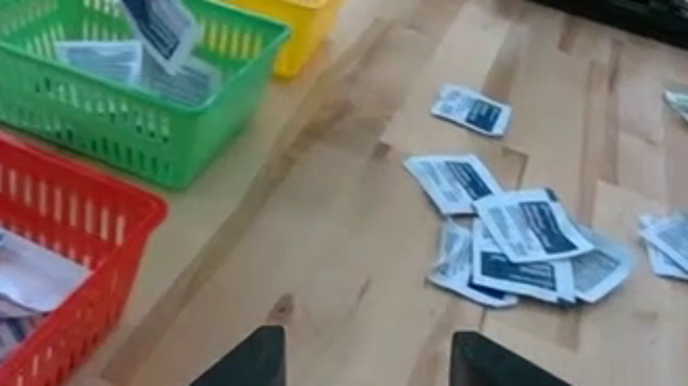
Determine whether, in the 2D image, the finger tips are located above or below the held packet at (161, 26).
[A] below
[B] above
[A]
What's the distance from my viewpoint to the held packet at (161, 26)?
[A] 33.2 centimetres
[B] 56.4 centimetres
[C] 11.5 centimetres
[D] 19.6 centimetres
[A]
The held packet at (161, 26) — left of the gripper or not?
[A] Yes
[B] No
[A]
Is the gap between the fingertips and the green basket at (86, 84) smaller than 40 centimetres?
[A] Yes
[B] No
[A]
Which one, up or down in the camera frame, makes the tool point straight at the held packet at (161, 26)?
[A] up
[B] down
[A]
